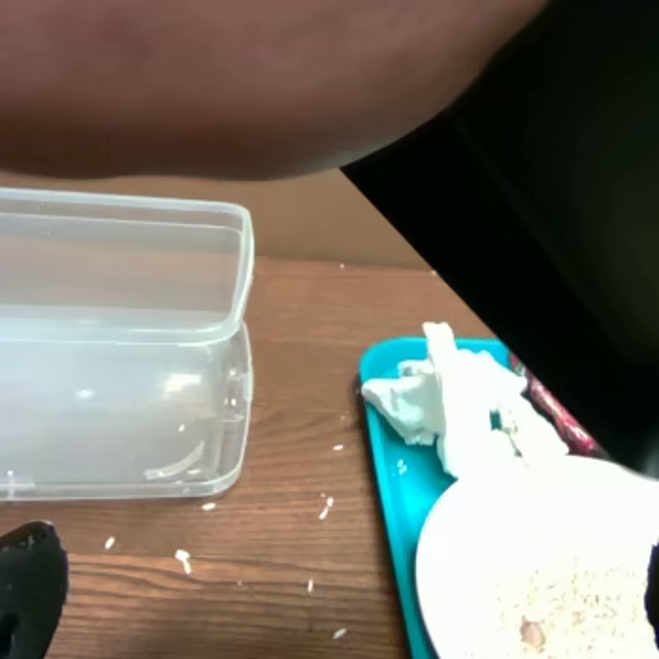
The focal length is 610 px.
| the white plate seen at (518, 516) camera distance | 31 cm |
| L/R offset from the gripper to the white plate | 8 cm to the right |
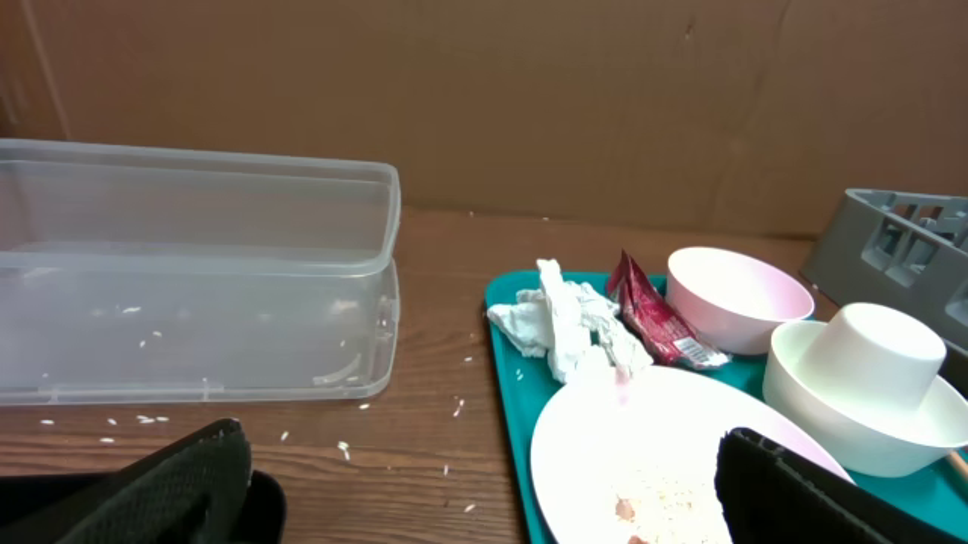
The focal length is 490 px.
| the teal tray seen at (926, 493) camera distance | 31 cm |
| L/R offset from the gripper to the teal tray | 28 cm to the right |
